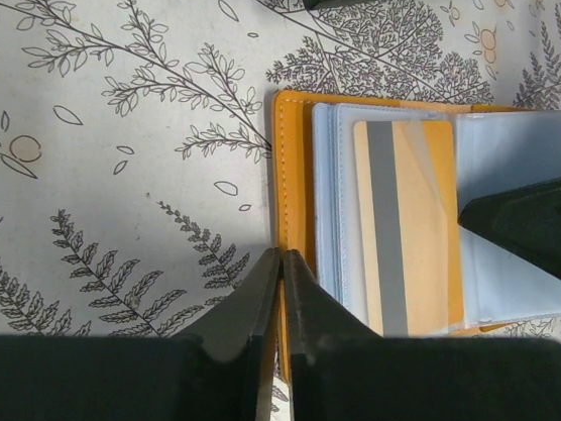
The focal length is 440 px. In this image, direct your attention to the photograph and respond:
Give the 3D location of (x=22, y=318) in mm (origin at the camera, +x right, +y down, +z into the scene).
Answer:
(-70, 29, 118)

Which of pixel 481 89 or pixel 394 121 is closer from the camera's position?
pixel 394 121

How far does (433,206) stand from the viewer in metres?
0.172

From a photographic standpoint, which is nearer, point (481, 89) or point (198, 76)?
point (198, 76)

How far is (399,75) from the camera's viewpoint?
0.590 feet

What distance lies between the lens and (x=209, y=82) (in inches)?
5.57

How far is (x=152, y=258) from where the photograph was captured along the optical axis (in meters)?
0.134

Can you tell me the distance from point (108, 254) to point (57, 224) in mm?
16

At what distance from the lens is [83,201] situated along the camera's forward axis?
0.125m

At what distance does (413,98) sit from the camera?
0.602 ft

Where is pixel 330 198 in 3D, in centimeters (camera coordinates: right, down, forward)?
(1.7, -0.4, 15.1)

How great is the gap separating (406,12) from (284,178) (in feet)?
0.312

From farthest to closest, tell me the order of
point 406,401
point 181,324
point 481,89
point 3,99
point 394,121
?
point 481,89 > point 394,121 > point 181,324 > point 3,99 > point 406,401

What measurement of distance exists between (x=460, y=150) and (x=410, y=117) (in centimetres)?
3.3

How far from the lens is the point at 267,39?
0.151 m

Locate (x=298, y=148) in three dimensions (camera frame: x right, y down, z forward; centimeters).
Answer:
(0.6, -2.2, 15.2)

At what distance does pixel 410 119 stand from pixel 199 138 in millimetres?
82

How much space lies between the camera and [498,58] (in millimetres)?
210

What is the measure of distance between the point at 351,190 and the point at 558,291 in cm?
11.3

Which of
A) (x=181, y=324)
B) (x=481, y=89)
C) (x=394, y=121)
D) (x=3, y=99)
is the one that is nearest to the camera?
(x=3, y=99)

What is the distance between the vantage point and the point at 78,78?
0.124 meters

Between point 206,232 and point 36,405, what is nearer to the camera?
point 36,405
